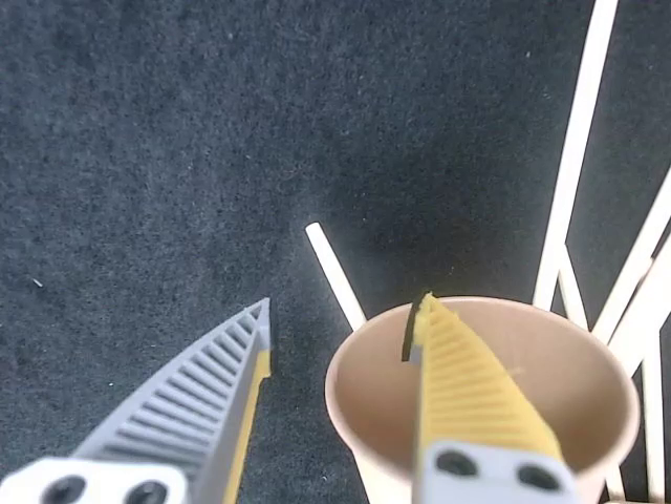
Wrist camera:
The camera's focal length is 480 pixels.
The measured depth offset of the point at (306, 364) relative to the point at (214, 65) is 3.0 cm.
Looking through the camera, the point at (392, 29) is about 13.7 cm away.
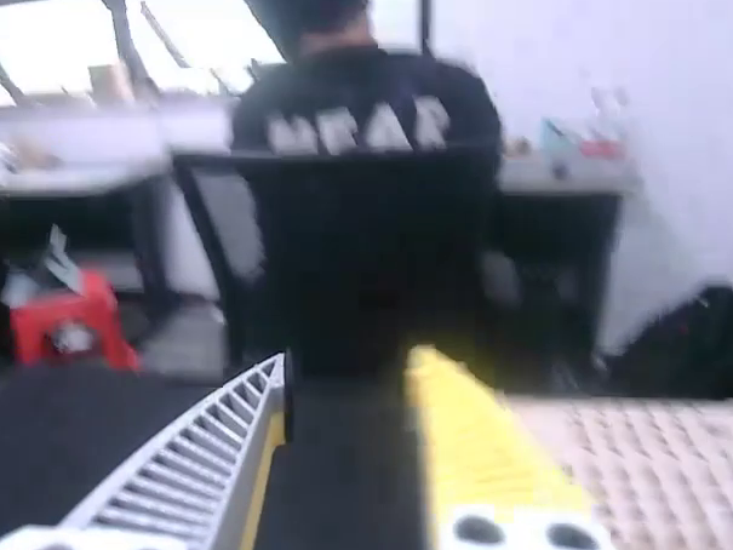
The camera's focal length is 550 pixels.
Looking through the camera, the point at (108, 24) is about 233.1 cm away.
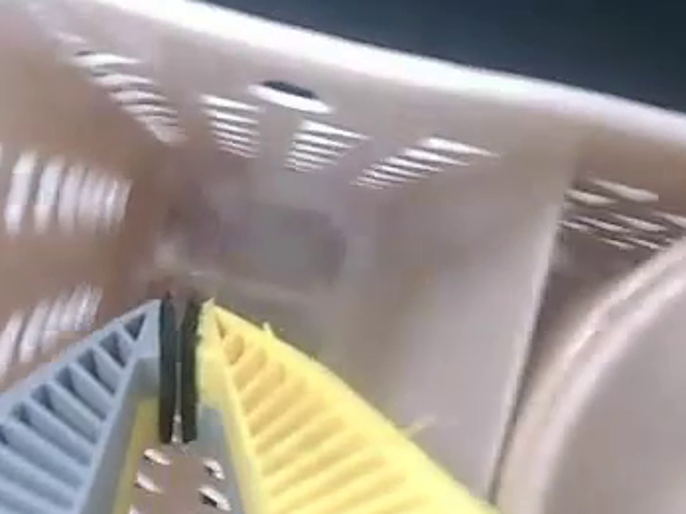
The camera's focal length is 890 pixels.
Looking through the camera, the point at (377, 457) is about 10.3 cm away.
